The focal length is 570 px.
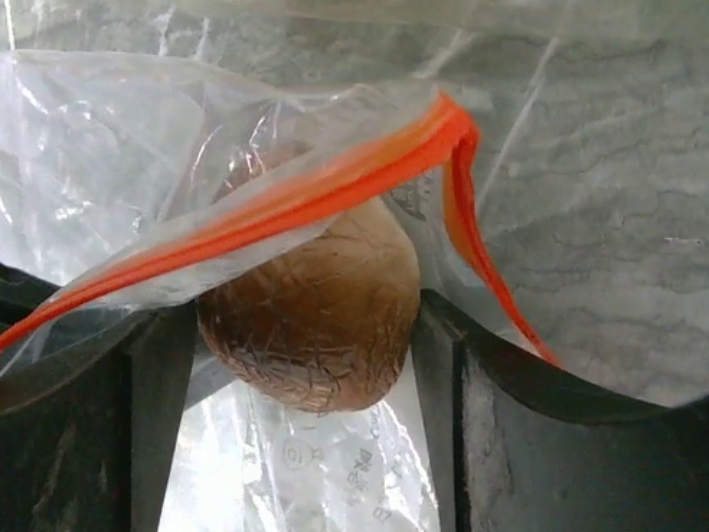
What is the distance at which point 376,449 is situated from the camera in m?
0.180

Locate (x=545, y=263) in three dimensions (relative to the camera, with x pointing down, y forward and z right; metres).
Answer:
(-0.001, 0.134, 0.044)

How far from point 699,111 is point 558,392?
0.067 metres

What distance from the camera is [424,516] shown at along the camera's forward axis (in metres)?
0.178

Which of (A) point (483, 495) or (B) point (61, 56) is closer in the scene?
(A) point (483, 495)

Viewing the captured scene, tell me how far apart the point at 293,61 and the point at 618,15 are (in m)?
0.081

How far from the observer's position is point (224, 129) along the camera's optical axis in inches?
6.73

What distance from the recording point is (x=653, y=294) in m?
0.124

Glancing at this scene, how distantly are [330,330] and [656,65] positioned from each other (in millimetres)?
85

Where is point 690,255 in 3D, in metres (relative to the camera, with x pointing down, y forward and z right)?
(-0.002, 0.118, 0.068)

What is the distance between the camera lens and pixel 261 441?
20.9 centimetres

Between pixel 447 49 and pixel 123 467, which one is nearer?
pixel 123 467

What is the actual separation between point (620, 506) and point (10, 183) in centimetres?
27.9

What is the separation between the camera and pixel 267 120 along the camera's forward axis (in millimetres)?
158

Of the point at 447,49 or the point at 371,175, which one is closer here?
the point at 371,175

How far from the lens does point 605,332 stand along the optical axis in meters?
0.132

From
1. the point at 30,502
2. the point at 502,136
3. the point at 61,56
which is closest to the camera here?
the point at 30,502

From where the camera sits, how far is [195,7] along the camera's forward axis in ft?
0.542

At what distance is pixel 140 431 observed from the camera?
0.317 feet

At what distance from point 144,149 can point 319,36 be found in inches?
3.24

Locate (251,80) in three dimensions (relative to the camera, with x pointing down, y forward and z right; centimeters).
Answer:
(-5.5, 16.2, -3.0)

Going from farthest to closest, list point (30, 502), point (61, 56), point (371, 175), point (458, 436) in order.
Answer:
1. point (61, 56)
2. point (371, 175)
3. point (458, 436)
4. point (30, 502)
